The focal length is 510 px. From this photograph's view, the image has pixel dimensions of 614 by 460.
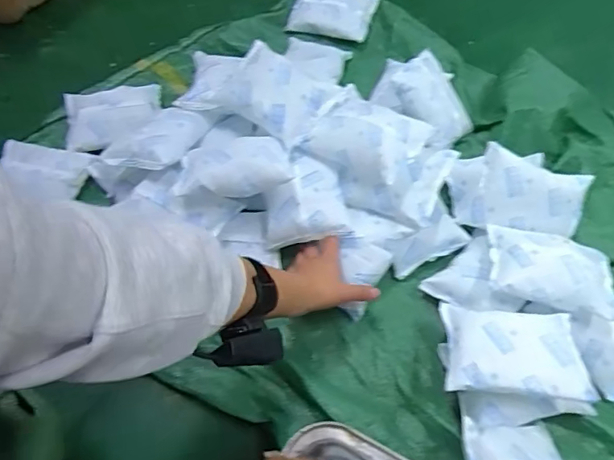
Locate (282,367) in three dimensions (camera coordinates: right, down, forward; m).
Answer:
(-0.030, 0.171, 0.639)

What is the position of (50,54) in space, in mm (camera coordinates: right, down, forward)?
(-471, -323, 943)

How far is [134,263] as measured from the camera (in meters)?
0.33

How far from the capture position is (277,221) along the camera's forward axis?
0.67 metres

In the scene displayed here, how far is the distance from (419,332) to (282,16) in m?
0.64

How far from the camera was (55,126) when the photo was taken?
0.84 meters

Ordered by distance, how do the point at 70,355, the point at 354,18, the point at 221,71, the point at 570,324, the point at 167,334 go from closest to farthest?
the point at 70,355 → the point at 167,334 → the point at 570,324 → the point at 221,71 → the point at 354,18

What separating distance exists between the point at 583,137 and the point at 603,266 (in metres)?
0.25

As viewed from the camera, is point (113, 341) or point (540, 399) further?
point (540, 399)

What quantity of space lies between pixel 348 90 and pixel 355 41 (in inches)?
10.62

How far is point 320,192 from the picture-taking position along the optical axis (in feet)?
2.20

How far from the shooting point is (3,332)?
0.815 ft

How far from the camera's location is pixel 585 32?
1.06 meters

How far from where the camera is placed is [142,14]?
100.0 cm

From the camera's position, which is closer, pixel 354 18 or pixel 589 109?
pixel 589 109

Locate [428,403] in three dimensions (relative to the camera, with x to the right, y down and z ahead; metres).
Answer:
(0.150, 0.214, 0.634)

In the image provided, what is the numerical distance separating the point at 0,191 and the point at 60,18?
0.89 m

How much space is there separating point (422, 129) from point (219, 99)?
28.1 centimetres

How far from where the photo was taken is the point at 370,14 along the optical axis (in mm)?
972

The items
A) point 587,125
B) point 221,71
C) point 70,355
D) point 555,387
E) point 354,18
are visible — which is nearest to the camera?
point 70,355

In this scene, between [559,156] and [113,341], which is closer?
[113,341]

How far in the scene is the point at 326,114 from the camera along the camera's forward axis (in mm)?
690

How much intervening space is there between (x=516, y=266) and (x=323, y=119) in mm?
311
